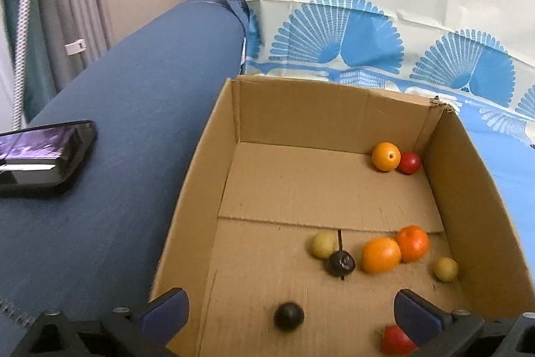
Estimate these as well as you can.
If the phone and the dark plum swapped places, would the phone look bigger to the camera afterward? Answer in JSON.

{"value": "no"}

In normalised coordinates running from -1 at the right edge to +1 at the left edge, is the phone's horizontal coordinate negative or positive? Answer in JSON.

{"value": "positive"}

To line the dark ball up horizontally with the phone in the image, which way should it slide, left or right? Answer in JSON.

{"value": "left"}

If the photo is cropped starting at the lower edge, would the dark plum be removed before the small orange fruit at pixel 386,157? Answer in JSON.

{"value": "yes"}

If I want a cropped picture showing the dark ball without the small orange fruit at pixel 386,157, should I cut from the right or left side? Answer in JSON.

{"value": "right"}

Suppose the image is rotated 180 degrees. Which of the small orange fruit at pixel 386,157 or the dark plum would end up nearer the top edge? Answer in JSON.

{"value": "the dark plum"}

